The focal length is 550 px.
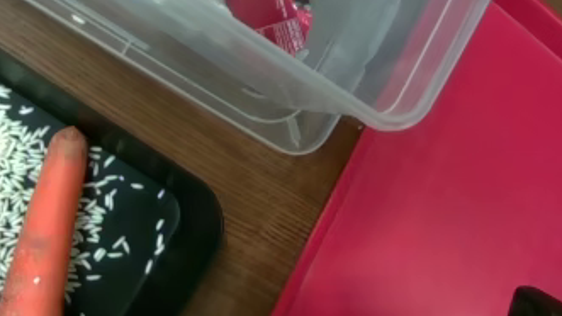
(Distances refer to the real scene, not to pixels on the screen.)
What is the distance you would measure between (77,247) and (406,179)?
19.3cm

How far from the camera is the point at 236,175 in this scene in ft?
0.982

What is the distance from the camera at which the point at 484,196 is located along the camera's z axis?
365mm

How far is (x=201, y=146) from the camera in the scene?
29.0cm

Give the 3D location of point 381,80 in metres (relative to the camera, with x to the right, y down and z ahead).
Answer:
(0.049, -0.039, 0.275)

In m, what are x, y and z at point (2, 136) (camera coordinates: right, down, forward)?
(-0.130, -0.010, 0.247)

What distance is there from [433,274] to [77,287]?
0.210 meters

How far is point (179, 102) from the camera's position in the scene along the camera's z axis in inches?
11.19

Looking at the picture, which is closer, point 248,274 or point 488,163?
point 248,274

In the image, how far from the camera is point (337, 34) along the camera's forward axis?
316 mm

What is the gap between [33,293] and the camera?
0.757 ft

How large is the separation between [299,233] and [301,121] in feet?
0.208

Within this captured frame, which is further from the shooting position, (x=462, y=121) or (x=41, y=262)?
(x=462, y=121)

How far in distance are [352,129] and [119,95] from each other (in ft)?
0.446

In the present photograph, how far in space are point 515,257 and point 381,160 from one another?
4.78 inches

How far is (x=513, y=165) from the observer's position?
37.4cm

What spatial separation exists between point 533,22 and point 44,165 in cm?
31.6

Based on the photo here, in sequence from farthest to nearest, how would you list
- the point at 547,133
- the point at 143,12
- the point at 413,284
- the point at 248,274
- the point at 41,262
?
the point at 547,133, the point at 413,284, the point at 248,274, the point at 143,12, the point at 41,262

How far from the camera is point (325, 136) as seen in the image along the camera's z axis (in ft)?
1.010

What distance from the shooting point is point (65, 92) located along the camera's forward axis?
0.237 m

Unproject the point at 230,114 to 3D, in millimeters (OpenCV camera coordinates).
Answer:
(-28, -23, 293)

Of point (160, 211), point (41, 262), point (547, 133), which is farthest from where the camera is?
point (547, 133)

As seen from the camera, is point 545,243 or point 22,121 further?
point 545,243
